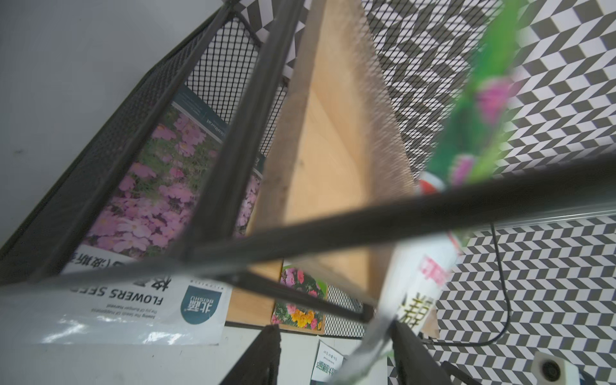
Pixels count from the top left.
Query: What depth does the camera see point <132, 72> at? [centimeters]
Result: 16.7 centimeters.
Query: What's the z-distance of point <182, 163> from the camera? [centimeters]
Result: 19.0 centimeters.
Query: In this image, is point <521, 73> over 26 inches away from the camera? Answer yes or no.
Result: No.
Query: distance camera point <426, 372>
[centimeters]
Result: 6.3 centimeters.
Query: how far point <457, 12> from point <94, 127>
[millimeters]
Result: 381 millimeters.
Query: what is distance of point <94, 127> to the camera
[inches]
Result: 5.6 inches.
